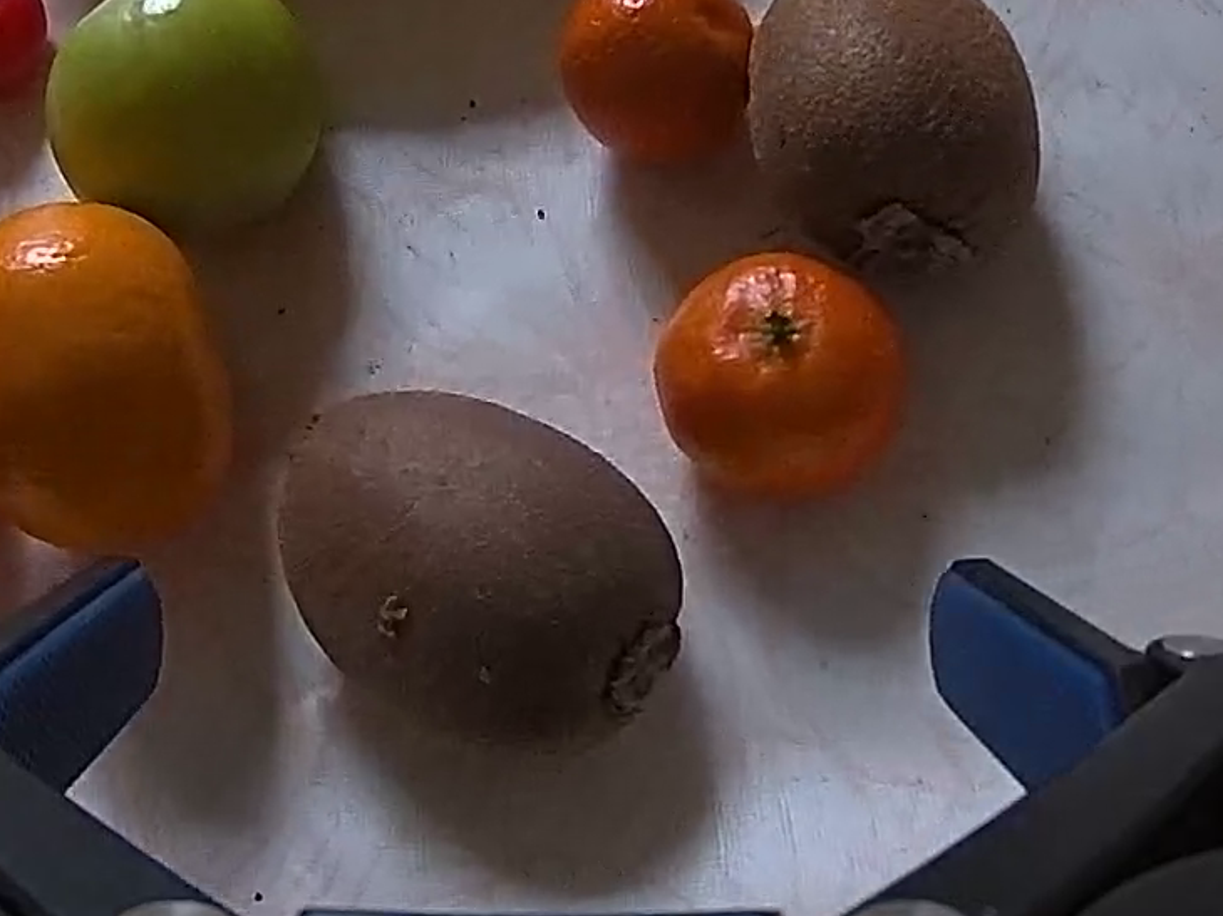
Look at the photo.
the kiwi at 476,565 maximum length = 2.5 in.
the kiwi at 476,565 width estimate = 1.8 in.
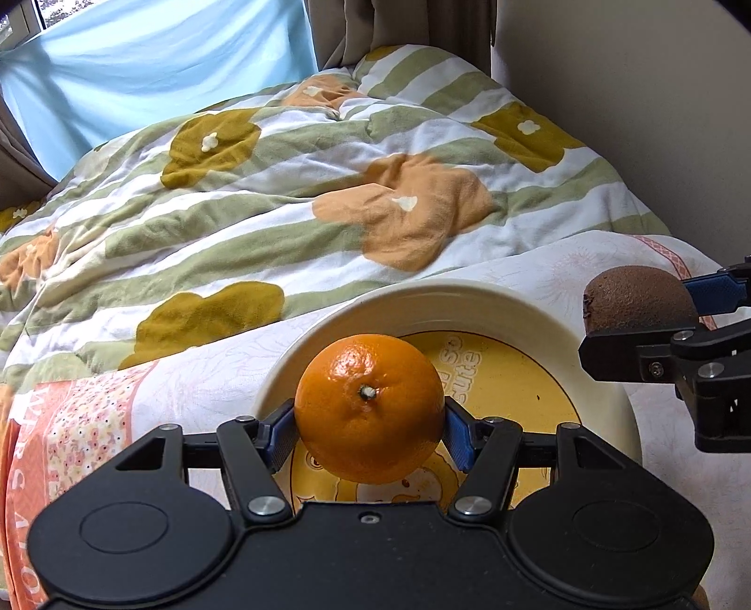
the large orange width estimate = 2.2 in.
